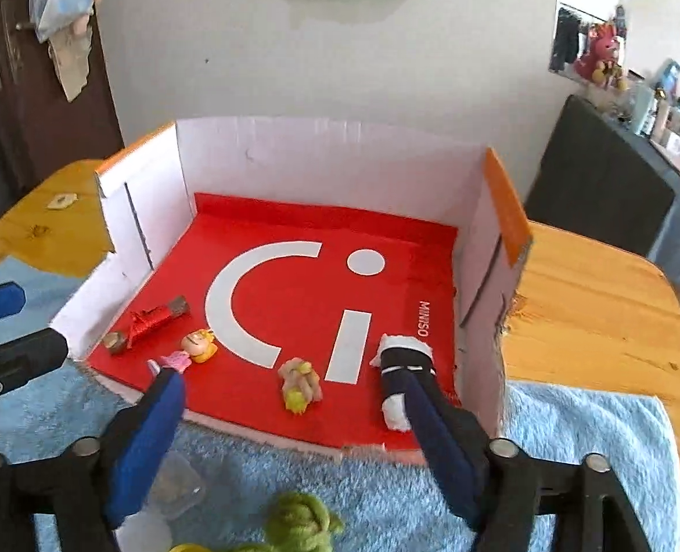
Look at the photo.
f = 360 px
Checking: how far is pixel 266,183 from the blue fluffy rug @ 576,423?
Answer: 31 cm
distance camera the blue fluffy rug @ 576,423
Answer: 19 cm
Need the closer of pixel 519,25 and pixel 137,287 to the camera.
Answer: Pixel 137,287
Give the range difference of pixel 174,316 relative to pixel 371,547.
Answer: 9 cm
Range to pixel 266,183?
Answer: 30 cm
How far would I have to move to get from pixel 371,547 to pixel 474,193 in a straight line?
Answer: 25 cm
